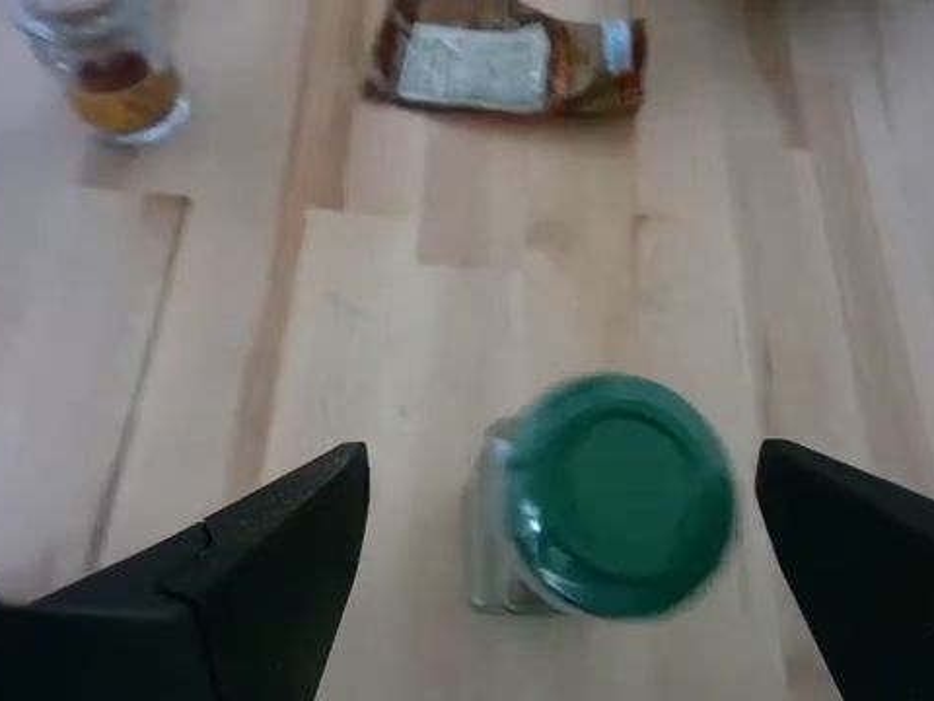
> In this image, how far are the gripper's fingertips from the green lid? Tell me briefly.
Close to 0.5in.
